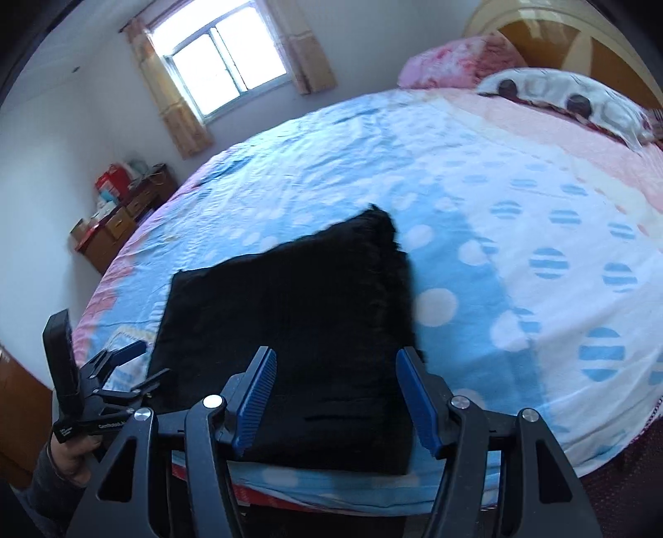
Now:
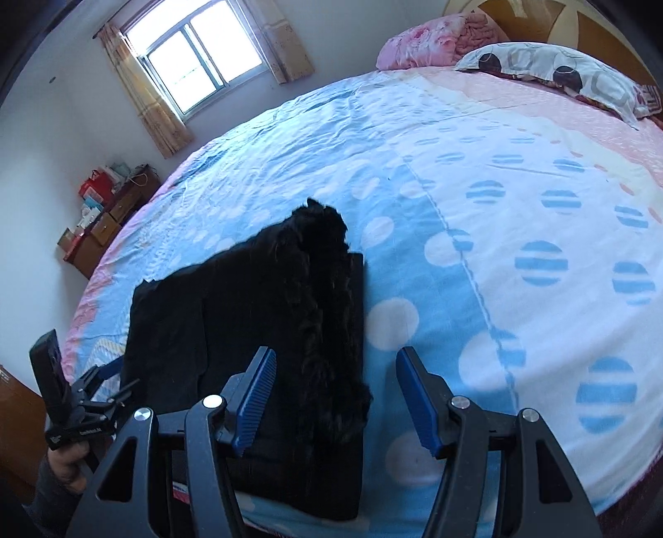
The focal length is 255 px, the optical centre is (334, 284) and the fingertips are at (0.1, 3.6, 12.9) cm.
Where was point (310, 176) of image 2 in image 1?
[347, 187]
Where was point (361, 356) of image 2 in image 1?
[412, 333]
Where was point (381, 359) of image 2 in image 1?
[430, 333]
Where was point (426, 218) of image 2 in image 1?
[459, 228]
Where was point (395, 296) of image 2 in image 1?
[437, 286]
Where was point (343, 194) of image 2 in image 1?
[384, 205]
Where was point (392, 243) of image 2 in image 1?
[433, 246]
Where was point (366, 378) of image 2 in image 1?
[420, 348]
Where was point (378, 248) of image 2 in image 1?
[422, 250]
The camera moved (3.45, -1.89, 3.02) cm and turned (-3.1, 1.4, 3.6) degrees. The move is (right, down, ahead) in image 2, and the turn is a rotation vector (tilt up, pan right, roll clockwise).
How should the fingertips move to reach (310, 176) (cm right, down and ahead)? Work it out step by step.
In image 1: (347, 187)
Lens distortion: too large to triangulate
Estimated depth ~ 31.8 cm
Right of the camera ~ -3.2 cm
Down from the camera ~ -14.4 cm
From the fingertips = (right, down, depth) - fingertips = (-3.2, -14.4, 31.8) - (0.1, 3.6, 12.9) = (-3.3, -18.0, 18.9) cm
Would closing now pinch that exact spot? no
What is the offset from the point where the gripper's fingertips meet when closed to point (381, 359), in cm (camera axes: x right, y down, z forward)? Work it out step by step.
In image 1: (430, 333)
Lens distortion: small
Corrected for the turn = (430, 333) rotated by (3.1, -1.4, -3.6) degrees = (425, 313)
Shift in y = 313 - 359 = -46 px
Pixels from centre = 313 - 284 = 29 px
Depth = (focal length * move down - pixels from centre * move ahead) / shift = (255 * (-1.89) - 29 * 3.02) / (-46) = (-481.95 - 87.58) / (-46) = -569.53 / (-46) = 12.4 cm
Right of the camera ~ 2.4 cm
Down from the camera ~ 3.8 cm
From the fingertips = (right, down, depth) - fingertips = (2.4, 3.8, 12.4) - (0.1, 3.6, 12.9) = (2.3, 0.2, -0.5) cm
Would closing now pinch that exact spot? maybe
